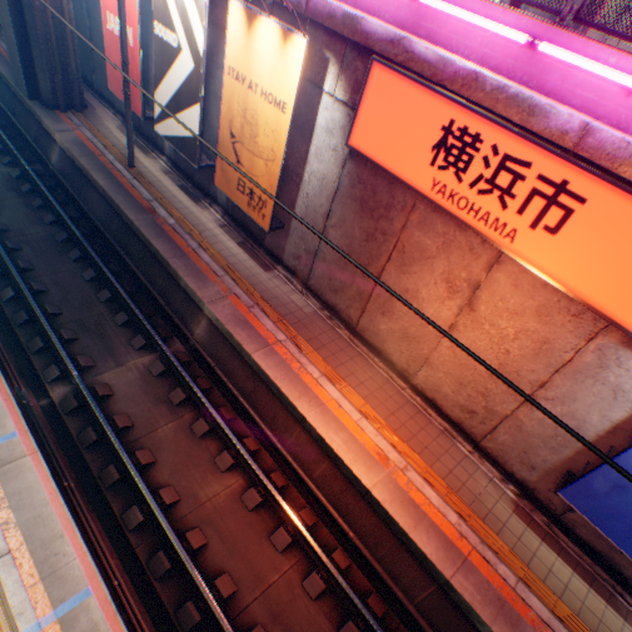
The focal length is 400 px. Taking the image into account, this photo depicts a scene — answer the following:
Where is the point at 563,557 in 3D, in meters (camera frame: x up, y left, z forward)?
(-4.81, -4.90, 7.74)

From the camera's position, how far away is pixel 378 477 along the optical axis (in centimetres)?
797

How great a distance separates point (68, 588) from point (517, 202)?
903cm

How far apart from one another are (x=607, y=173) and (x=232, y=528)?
8684 mm

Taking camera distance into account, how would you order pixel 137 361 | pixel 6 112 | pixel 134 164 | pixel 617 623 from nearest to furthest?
1. pixel 617 623
2. pixel 137 361
3. pixel 134 164
4. pixel 6 112

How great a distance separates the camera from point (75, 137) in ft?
48.5

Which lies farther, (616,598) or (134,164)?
(134,164)

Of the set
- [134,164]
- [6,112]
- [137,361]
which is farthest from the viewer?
[6,112]

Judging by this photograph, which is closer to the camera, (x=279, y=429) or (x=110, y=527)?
(x=110, y=527)

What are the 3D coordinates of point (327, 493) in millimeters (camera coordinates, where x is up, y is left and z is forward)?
(-3888, -236, 8466)

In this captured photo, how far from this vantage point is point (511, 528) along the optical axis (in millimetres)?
7893

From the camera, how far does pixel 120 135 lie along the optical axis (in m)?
15.7

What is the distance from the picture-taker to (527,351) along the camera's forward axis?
7516 millimetres

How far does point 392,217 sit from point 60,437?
8498mm

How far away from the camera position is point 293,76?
8705 millimetres

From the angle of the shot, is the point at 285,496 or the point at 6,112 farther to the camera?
the point at 6,112

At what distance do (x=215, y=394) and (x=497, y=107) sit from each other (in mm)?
8137

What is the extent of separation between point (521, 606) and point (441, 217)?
724 centimetres

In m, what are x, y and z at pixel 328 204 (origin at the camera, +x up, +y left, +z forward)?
(2.67, -0.29, 9.98)

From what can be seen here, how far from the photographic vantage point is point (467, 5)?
6.94 meters

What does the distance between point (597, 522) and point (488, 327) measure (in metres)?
3.83

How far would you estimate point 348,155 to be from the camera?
9134mm

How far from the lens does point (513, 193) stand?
679 cm
